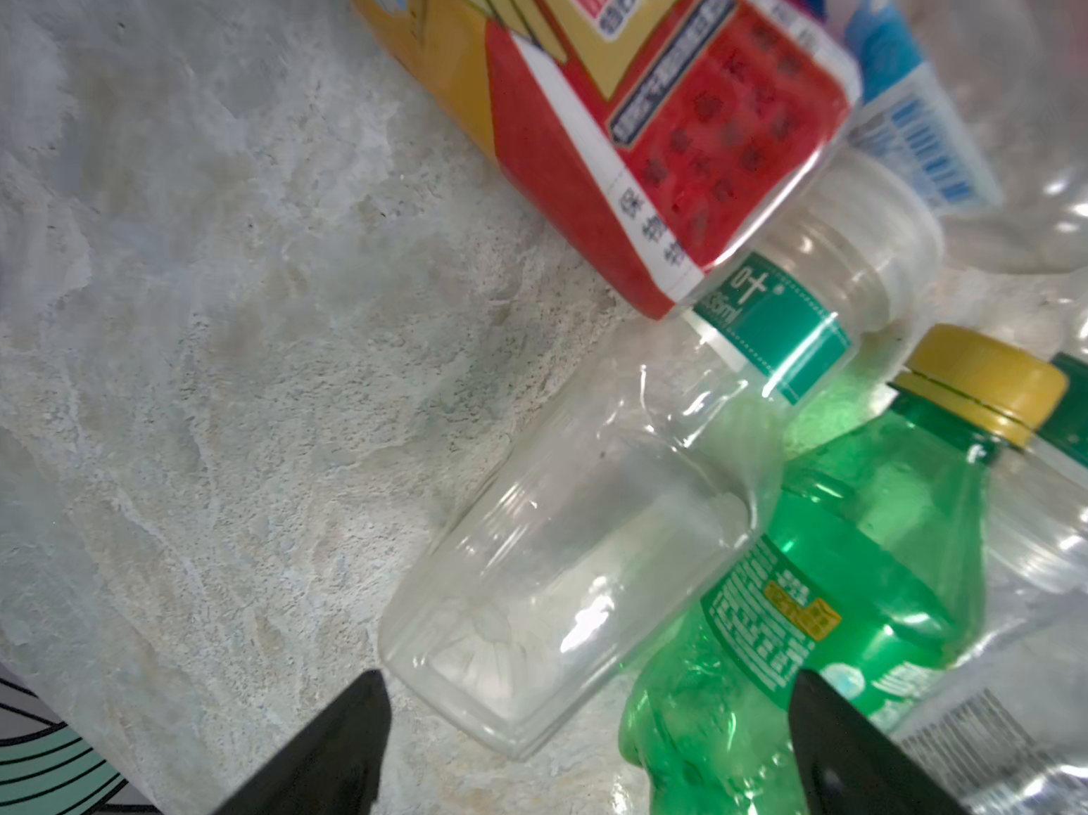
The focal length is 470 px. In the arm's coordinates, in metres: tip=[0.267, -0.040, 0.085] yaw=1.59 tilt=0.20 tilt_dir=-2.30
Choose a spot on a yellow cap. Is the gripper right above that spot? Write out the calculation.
Yellow cap: pixel (984, 379)
Where the gripper would land: (596, 608)
Gap right in the image ~ 0.084 m
Gap up in the image ~ 0.053 m
Image right, in the arm's axes = (cos(yaw), sin(yaw)) = (cos(1.59), sin(1.59)) = (-0.019, 1.000)
Image up, in the arm's axes = (-sin(yaw), cos(yaw)) = (-1.000, -0.019)
Move = gap right * image right + gap up * image up = 0.084 * (-0.019, 1.000) + 0.053 * (-1.000, -0.019) = (-0.055, 0.083) m
Goal = tip + move = (0.267, -0.040) + (-0.055, 0.083) = (0.212, 0.043) m
Distance to move = sqrt((-0.055)**2 + 0.083**2) = 0.100 m
Lined up (within 0.02 m)? 0.100 >= 0.02, so no
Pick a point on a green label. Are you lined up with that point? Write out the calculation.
Green label: pixel (763, 311)
Where the gripper would land: (596, 608)
Gap right in the image ~ 0.035 m
Gap up in the image ~ 0.066 m
Image right, in the arm's axes = (cos(yaw), sin(yaw)) = (cos(1.59), sin(1.59)) = (-0.019, 1.000)
Image up, in the arm's axes = (-sin(yaw), cos(yaw)) = (-1.000, -0.019)
Move = gap right * image right + gap up * image up = 0.035 * (-0.019, 1.000) + 0.066 * (-1.000, -0.019) = (-0.067, 0.034) m
Goal = tip + move = (0.267, -0.040) + (-0.067, 0.034) = (0.200, -0.006) m
Distance to move = sqrt((-0.067)**2 + 0.034**2) = 0.075 m
Lined up (within 0.02 m)? 0.075 >= 0.02, so no
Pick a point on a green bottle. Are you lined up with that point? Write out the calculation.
Green bottle: pixel (852, 595)
Where the gripper would land: (596, 608)
Gap right in the image ~ 0.059 m
Gap up in the image ~ 0.008 m
Image right, in the arm's axes = (cos(yaw), sin(yaw)) = (cos(1.59), sin(1.59)) = (-0.019, 1.000)
Image up, in the arm's axes = (-sin(yaw), cos(yaw)) = (-1.000, -0.019)
Move = gap right * image right + gap up * image up = 0.059 * (-0.019, 1.000) + 0.008 * (-1.000, -0.019) = (-0.009, 0.059) m
Goal = tip + move = (0.267, -0.040) + (-0.009, 0.059) = (0.258, 0.019) m
Distance to move = sqrt((-0.009)**2 + 0.059**2) = 0.060 m
Lined up (within 0.02 m)? 0.060 >= 0.02, so no
